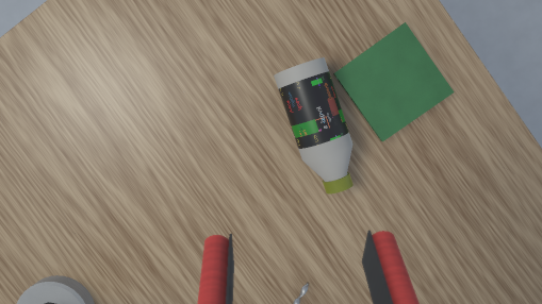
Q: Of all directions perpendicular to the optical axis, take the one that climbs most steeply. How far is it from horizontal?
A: Roughly 6 deg.
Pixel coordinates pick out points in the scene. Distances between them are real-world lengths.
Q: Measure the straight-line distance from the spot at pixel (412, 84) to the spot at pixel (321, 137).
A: Roughly 13 cm.
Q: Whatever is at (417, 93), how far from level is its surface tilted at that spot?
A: Roughly 0 deg.
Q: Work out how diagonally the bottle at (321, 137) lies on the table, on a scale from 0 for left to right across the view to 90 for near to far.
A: Roughly 71 deg.
